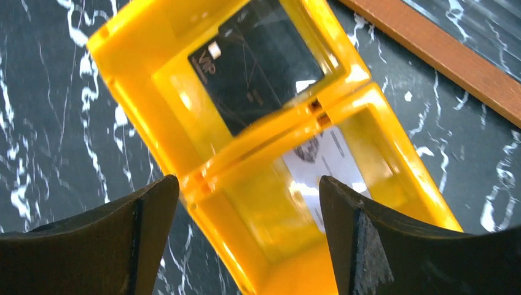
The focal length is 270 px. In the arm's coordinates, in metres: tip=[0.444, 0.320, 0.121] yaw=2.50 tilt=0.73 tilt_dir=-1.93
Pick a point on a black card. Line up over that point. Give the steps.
Black card: at (255, 64)
Where the gripper would land: (277, 151)
Gap right in the image ≈ -0.018 m
Gap up in the image ≈ 0.075 m
Image right, in the arm's axes = (cos(yaw), sin(yaw)) = (cos(2.50), sin(2.50)) = (-0.801, 0.598)
Image up, in the arm's axes = (-sin(yaw), cos(yaw)) = (-0.598, -0.801)
Move = gap right * image right + gap up * image up = -0.018 * (-0.801, 0.598) + 0.075 * (-0.598, -0.801) = (-0.030, -0.071) m
Goal = tip + move = (0.444, 0.320) + (-0.030, -0.071) = (0.414, 0.249) m
Length of the move = sqrt((-0.030)^2 + (-0.071)^2) = 0.077 m
Already lined up (within 0.02 m)? 0.077 >= 0.02, so no
